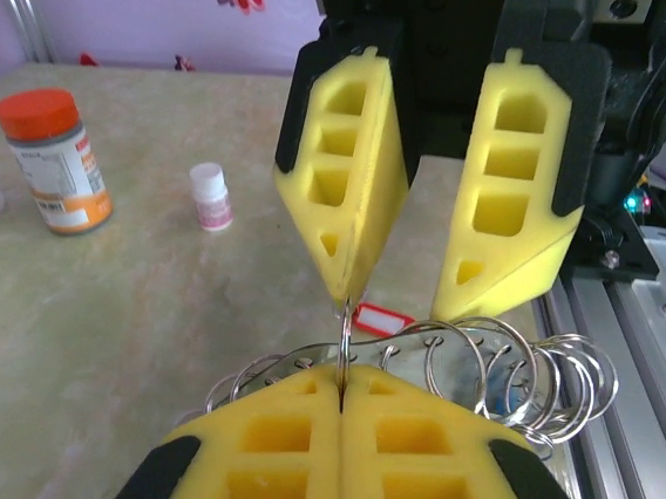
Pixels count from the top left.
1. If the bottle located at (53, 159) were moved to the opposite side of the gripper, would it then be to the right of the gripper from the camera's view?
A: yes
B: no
A
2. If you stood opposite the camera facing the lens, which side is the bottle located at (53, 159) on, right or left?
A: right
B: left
A
